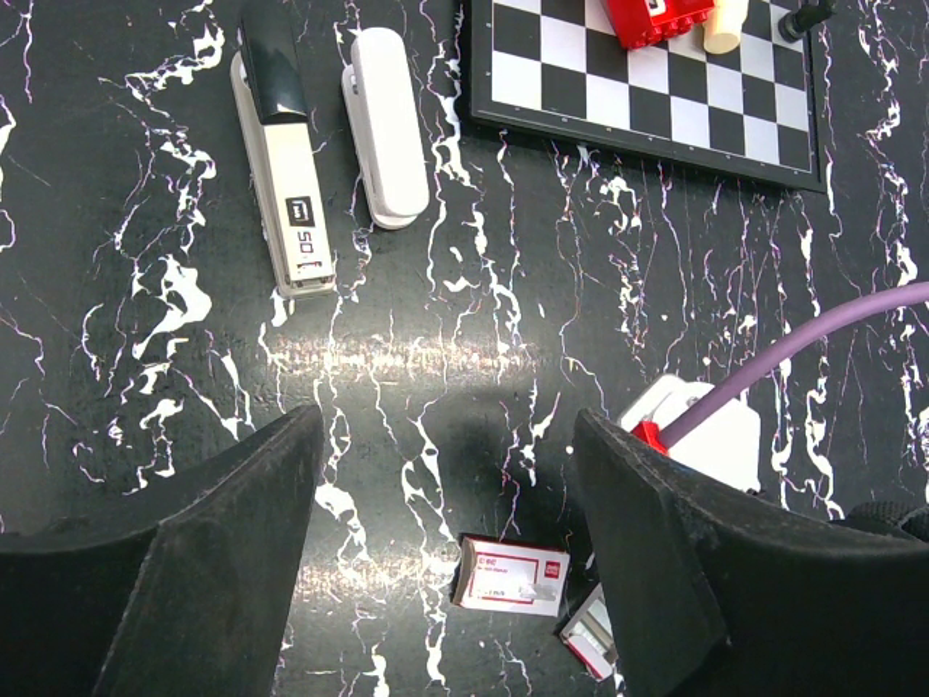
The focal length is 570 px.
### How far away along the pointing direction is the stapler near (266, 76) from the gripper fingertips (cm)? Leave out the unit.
21.3

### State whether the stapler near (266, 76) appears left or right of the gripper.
left

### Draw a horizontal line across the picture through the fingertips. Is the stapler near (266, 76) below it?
no

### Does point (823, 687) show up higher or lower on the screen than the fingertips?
lower

